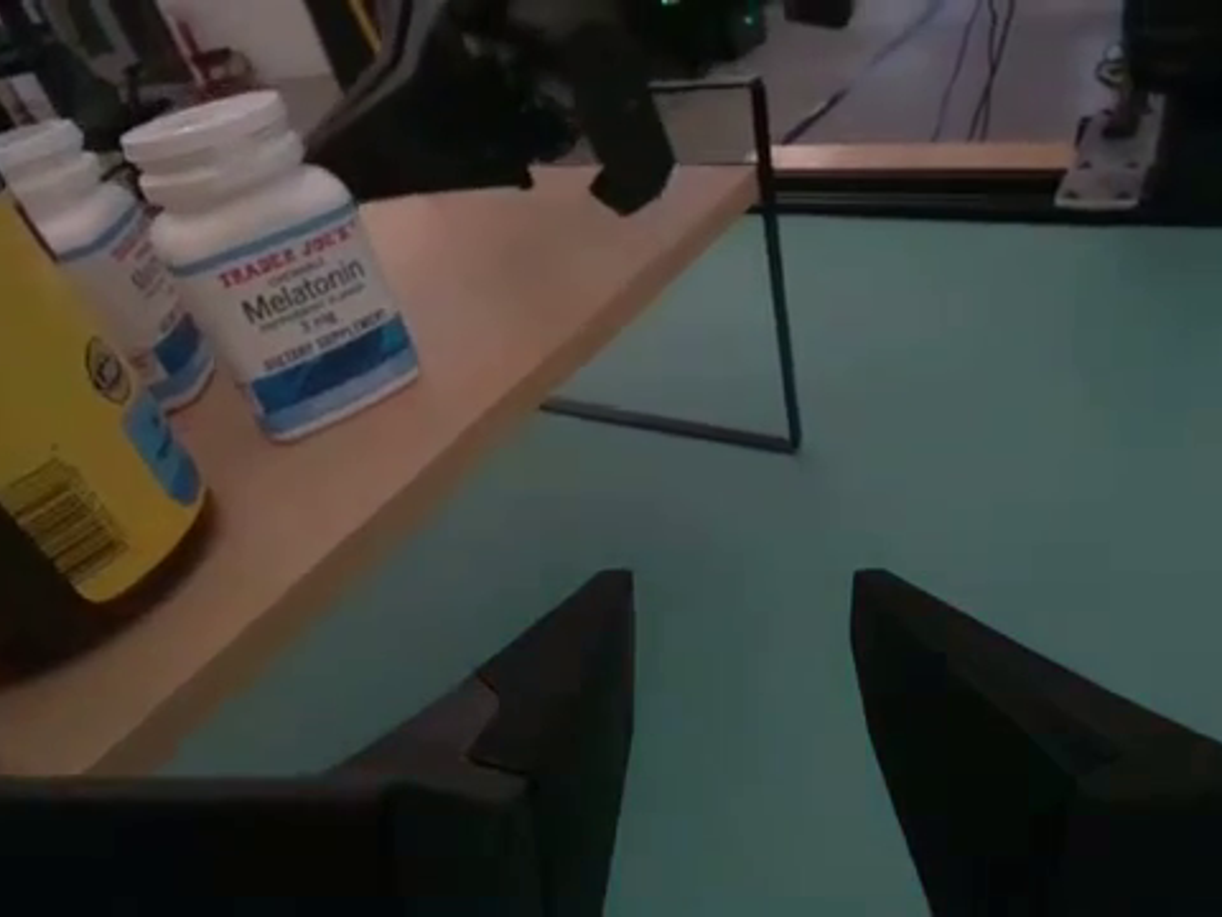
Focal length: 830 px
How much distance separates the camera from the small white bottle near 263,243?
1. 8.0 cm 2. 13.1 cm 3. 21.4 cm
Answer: 3
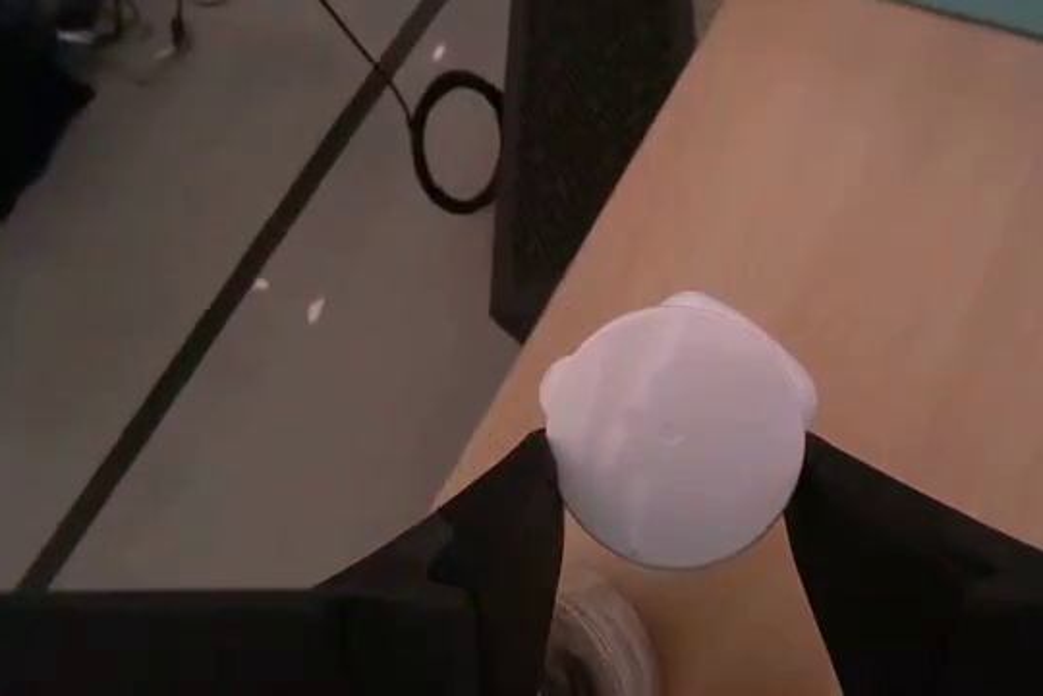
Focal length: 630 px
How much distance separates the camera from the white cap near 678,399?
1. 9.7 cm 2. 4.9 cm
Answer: 1
